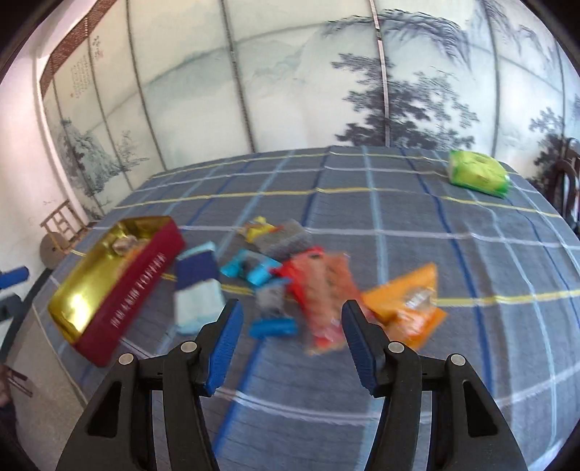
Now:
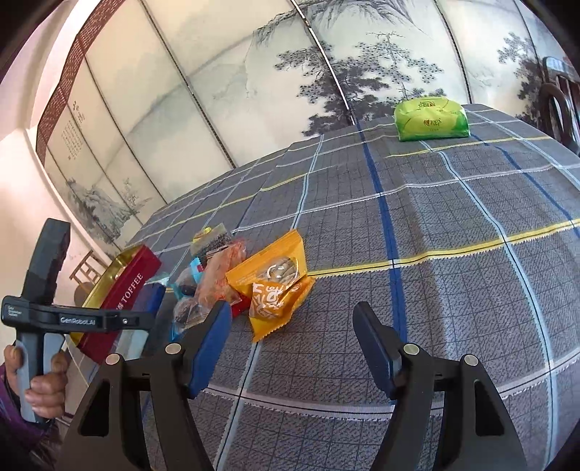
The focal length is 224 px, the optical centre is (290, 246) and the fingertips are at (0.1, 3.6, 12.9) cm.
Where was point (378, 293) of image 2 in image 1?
[468, 325]
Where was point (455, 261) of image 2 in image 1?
[510, 307]
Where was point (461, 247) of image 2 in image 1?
[512, 296]
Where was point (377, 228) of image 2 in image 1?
[457, 268]
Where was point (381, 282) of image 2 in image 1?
[469, 315]
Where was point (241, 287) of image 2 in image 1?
[381, 311]
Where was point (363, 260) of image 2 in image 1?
[454, 295]
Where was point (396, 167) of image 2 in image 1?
[456, 212]
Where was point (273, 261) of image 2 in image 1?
[414, 289]
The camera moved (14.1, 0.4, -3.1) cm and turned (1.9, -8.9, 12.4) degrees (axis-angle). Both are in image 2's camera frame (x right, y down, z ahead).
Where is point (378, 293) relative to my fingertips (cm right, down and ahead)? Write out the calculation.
Match in image 1: (468, 325)
Lens distortion: too large to triangulate
Depth ~ 15.2 cm
Right of the camera ~ 6.4 cm
Down from the camera ~ 3.4 cm
From the fingertips = (right, down, depth) - fingertips = (6.4, 3.4, 15.2) - (0.1, 3.6, 12.9) = (6.3, -0.2, 2.3) cm
Between the fingers? no
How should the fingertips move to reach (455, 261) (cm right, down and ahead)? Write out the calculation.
Match in image 1: (510, 307)
Lens distortion: too large to triangulate
Depth ~ 13.6 cm
Right of the camera ~ 12.5 cm
Down from the camera ~ 1.2 cm
From the fingertips = (right, down, depth) - fingertips = (12.5, 1.2, 13.6) - (0.1, 3.6, 12.9) = (12.4, -2.4, 0.7) cm
Between the fingers? no
